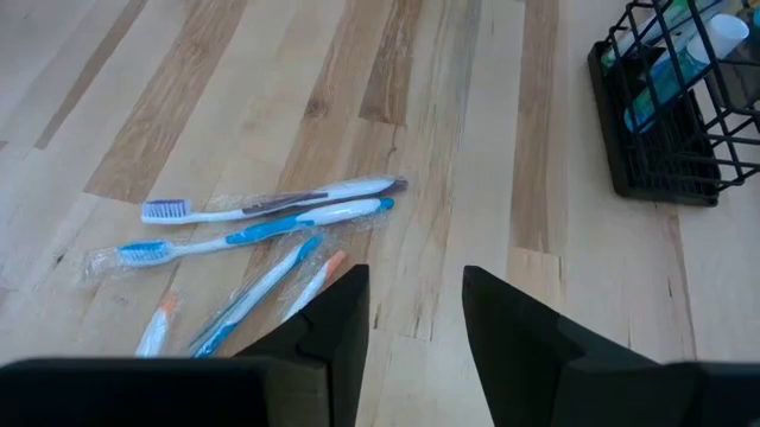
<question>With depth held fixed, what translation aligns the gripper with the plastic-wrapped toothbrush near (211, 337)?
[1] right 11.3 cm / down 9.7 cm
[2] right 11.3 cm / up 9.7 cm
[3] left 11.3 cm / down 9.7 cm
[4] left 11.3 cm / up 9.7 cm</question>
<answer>[3]</answer>
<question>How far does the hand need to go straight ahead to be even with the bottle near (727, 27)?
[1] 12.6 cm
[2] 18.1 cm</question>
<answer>[2]</answer>
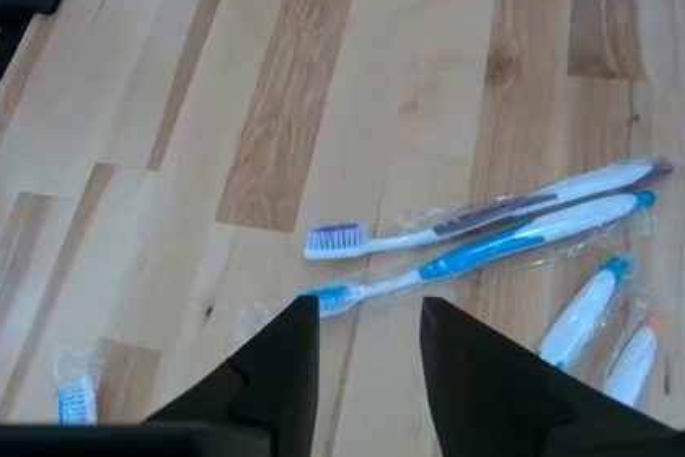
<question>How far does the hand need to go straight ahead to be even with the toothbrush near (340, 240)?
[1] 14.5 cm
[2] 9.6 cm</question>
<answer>[1]</answer>
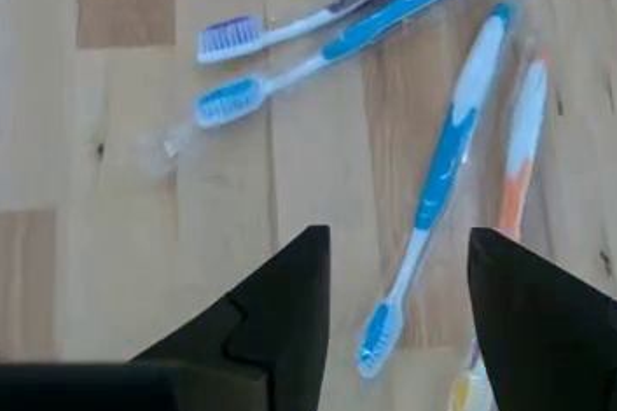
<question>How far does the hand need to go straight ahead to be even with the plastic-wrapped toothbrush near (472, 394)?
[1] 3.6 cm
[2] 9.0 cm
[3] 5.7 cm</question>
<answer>[2]</answer>
